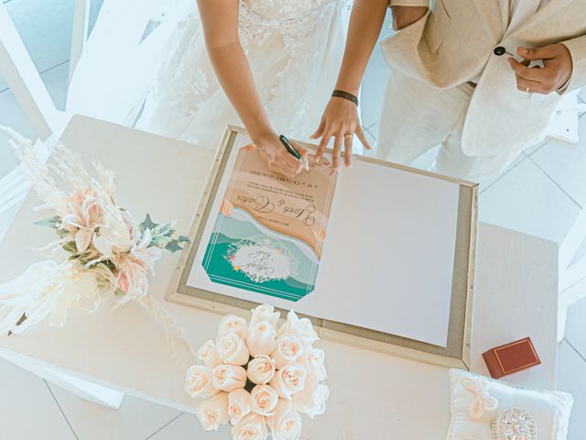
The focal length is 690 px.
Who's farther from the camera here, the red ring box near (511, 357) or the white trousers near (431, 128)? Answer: the white trousers
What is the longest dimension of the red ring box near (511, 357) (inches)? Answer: approximately 3.2in
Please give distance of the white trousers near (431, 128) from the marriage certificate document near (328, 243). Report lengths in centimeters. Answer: approximately 50.0cm
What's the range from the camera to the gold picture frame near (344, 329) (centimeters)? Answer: approximately 111.0cm
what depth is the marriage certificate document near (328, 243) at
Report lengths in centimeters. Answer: approximately 116.9cm
